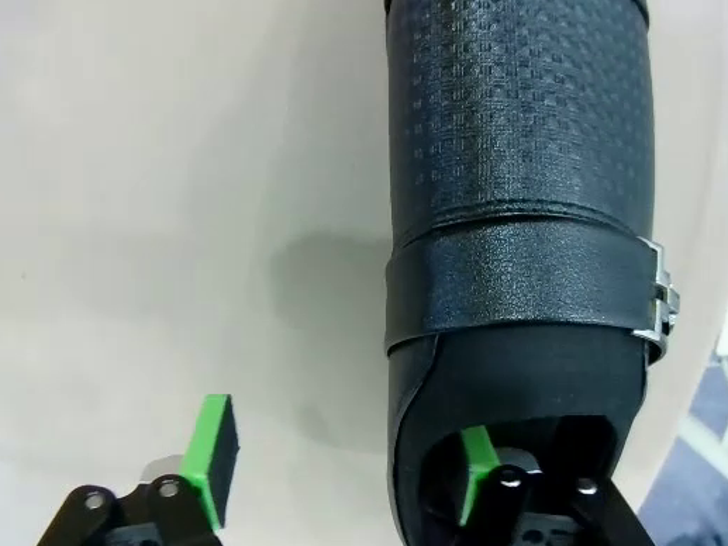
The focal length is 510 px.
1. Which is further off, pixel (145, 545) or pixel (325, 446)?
pixel (325, 446)
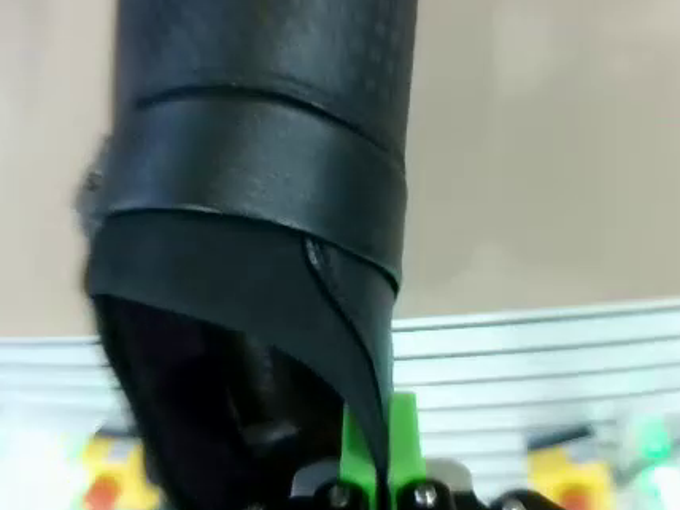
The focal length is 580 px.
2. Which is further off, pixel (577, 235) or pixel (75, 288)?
pixel (75, 288)
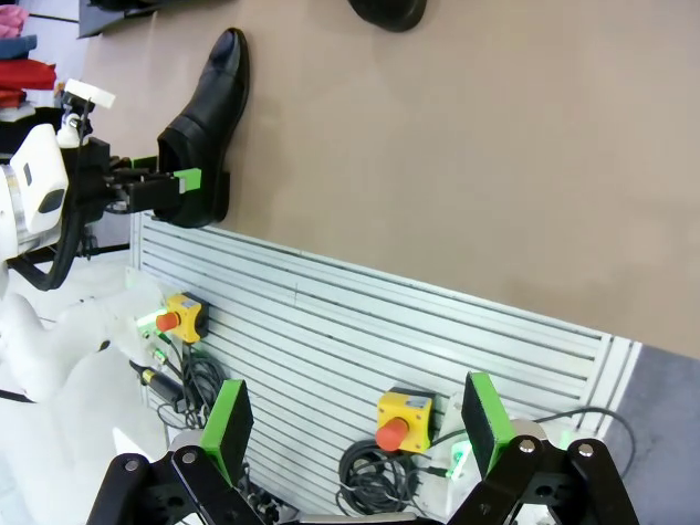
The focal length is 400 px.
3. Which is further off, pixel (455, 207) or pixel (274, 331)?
pixel (274, 331)
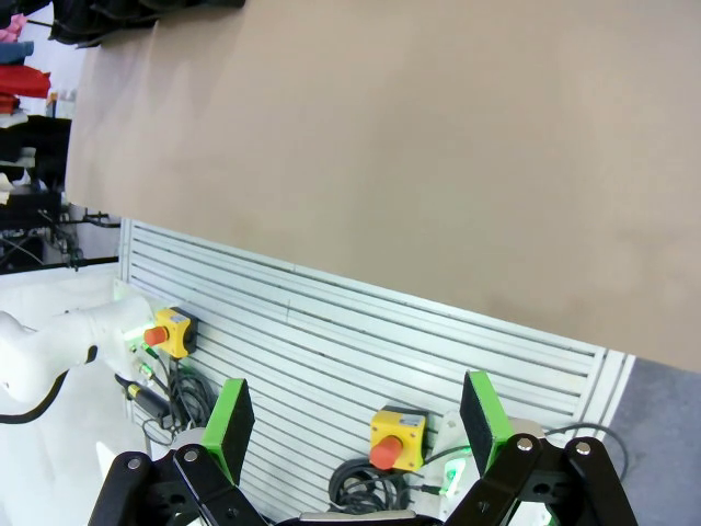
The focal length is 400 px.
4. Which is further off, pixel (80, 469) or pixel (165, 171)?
pixel (80, 469)
